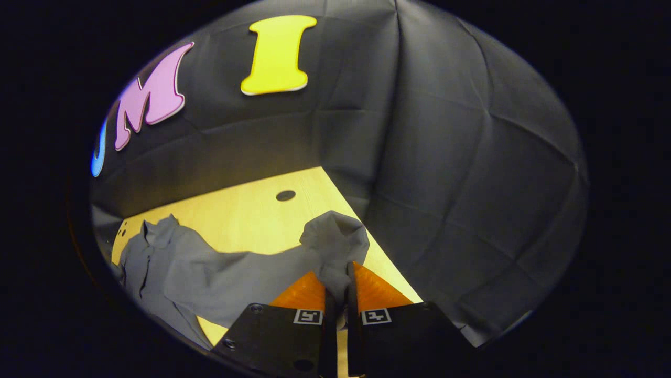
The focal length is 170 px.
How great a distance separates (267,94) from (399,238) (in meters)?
0.61

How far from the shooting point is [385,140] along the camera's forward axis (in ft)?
1.64

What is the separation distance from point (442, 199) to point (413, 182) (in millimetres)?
98

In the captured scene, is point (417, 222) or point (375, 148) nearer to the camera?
point (417, 222)

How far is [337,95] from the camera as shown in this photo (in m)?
0.39

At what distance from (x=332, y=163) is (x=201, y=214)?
453mm

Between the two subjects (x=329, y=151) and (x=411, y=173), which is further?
(x=329, y=151)

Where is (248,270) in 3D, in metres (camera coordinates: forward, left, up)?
(0.219, 0.144, -0.141)

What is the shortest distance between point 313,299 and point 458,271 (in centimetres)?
50.8

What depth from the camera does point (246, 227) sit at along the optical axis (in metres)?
0.32

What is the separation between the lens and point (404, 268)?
20.13 inches

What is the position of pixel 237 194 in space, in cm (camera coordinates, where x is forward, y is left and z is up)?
(44.2, 29.7, -0.3)

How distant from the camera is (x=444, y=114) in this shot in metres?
0.31

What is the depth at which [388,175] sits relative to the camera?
507 millimetres

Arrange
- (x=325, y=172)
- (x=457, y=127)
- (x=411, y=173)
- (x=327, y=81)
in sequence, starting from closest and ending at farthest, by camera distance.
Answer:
(x=457, y=127), (x=327, y=81), (x=411, y=173), (x=325, y=172)

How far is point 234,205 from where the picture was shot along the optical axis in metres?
0.40

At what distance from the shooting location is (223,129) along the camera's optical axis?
1.105 feet

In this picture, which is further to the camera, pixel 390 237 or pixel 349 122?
pixel 390 237

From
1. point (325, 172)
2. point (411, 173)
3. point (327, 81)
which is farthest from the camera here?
point (325, 172)

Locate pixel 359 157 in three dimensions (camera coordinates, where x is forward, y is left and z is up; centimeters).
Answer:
(53.6, -7.4, 13.5)

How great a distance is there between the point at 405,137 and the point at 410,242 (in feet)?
1.20

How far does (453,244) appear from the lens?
1.217 ft

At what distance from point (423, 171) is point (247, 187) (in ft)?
1.70
